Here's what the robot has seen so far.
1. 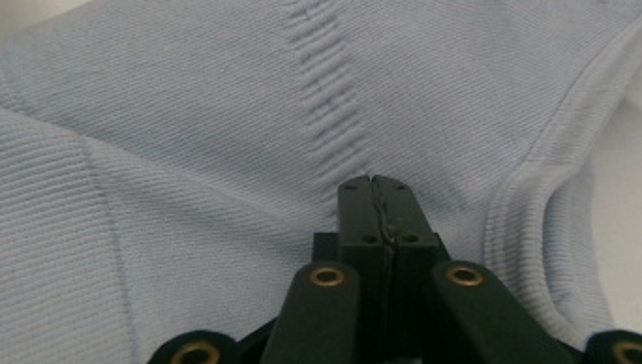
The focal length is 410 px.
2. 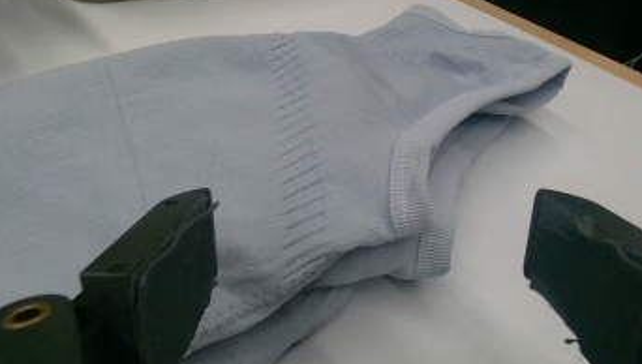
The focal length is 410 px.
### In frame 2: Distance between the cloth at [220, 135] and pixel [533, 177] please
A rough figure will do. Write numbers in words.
Seventeen centimetres.

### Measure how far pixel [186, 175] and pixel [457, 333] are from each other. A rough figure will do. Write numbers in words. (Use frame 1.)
Seven centimetres.

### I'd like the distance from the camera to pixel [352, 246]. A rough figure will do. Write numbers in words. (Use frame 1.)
Eight centimetres.

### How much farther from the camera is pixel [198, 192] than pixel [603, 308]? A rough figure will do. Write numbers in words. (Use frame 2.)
Two centimetres.

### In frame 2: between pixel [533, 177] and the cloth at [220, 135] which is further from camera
Pixel [533, 177].

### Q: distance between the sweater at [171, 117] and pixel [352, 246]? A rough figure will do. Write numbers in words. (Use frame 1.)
Five centimetres.

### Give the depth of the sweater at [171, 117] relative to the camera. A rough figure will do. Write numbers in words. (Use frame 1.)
Ten centimetres.

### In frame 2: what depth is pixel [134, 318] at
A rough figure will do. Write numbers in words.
Six centimetres.

